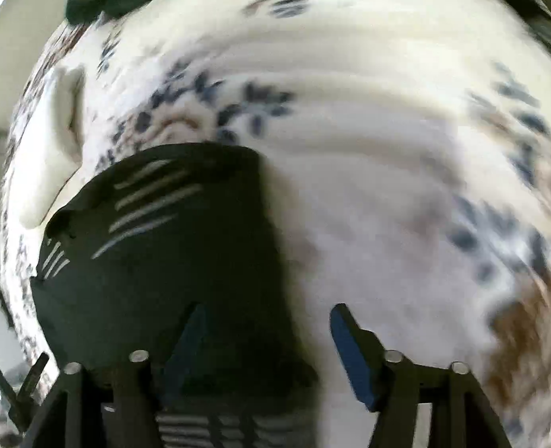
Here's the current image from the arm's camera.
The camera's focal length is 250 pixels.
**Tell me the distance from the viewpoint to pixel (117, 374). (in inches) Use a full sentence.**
The camera sees pixel (117, 374) at a depth of 2.0 in.

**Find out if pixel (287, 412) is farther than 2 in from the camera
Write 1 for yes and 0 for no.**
1

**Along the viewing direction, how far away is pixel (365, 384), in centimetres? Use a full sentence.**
Seen from the camera, pixel (365, 384) lies at a depth of 5.9 cm.

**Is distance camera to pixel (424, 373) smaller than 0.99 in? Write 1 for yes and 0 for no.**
0

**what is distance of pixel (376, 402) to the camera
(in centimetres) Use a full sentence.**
The camera is separated from pixel (376, 402) by 5.2 cm.

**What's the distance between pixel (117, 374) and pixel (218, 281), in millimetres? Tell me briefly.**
Straight-line distance, pixel (117, 374) to pixel (218, 281): 73 mm.

